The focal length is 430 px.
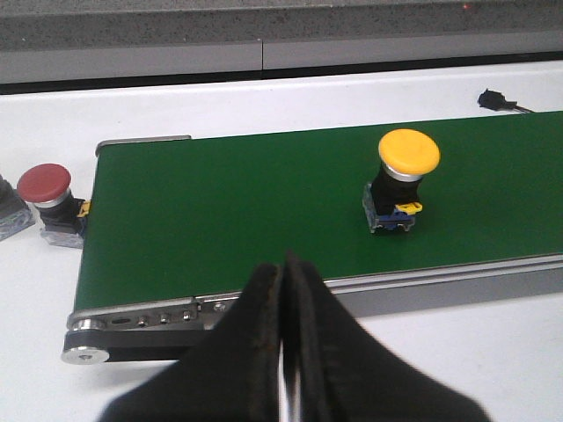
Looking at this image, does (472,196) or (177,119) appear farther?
(177,119)

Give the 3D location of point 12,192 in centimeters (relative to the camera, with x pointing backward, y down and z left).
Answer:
(-37.0, 0.1, 22.9)

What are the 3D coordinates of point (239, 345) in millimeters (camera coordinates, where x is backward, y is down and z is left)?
(-74, 26, 7)

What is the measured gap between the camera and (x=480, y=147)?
38.3 centimetres

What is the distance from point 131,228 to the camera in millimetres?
318

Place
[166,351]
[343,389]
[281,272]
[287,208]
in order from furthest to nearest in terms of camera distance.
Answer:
[287,208] → [166,351] → [281,272] → [343,389]

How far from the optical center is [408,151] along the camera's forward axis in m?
0.270

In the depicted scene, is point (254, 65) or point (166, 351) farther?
point (254, 65)

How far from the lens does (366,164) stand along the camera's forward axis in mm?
365

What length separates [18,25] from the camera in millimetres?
445

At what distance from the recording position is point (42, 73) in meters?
0.500

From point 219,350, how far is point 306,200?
26.9cm

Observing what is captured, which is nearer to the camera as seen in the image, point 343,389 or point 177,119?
point 343,389

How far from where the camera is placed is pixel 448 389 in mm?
62

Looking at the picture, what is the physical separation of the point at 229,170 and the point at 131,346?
0.151 metres

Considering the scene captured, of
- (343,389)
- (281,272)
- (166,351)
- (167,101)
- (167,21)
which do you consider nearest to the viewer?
(343,389)

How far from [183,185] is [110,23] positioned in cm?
22.9

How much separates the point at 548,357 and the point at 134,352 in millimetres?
309

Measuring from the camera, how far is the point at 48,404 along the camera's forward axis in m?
0.303

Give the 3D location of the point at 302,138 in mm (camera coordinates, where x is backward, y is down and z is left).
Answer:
(-383, -47, -18)

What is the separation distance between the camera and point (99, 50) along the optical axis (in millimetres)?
484

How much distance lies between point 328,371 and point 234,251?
24.7 centimetres

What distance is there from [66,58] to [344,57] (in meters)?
0.326
